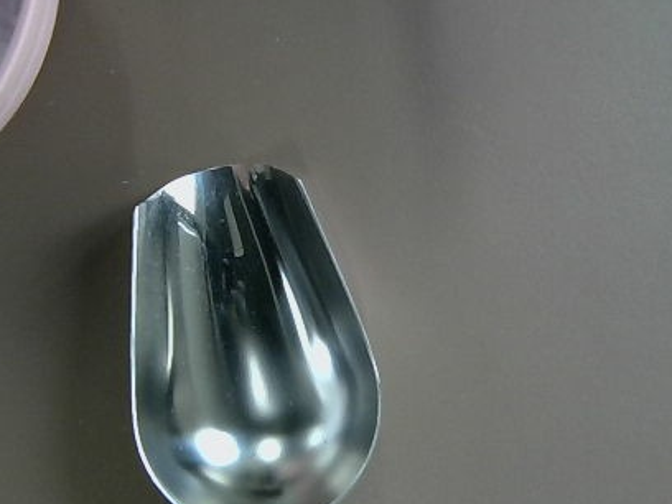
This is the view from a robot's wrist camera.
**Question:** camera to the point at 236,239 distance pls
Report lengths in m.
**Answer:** 0.321 meters.

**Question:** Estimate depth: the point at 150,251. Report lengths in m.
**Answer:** 0.316 meters.

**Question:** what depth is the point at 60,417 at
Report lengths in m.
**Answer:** 0.340 meters.

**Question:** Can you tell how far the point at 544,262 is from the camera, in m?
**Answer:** 0.342 meters.

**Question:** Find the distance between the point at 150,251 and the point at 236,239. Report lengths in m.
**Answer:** 0.035 meters.

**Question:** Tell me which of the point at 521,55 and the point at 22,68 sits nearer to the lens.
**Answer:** The point at 22,68.

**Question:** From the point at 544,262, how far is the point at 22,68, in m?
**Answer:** 0.226 meters.

